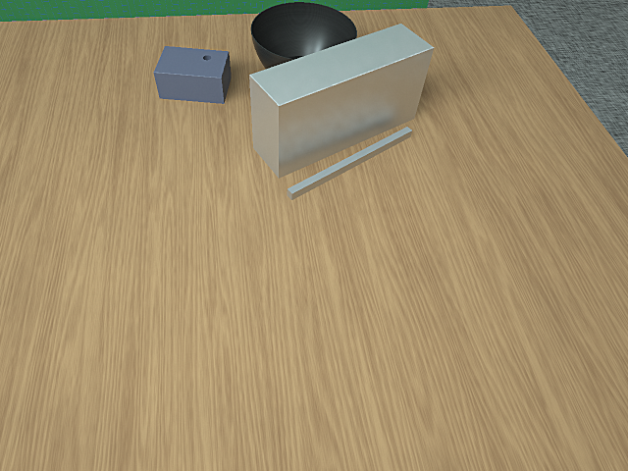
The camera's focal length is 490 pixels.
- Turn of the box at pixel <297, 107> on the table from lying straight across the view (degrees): 34
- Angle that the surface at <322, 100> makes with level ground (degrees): 90
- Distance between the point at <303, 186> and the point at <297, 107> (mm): 83
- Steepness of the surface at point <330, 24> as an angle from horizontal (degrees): 74
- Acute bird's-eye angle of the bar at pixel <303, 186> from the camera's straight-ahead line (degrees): 48
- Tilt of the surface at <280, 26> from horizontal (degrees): 70
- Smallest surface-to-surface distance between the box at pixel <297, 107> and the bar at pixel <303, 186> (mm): 14
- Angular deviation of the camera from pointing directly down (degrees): 37
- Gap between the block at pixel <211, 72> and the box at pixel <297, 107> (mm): 86
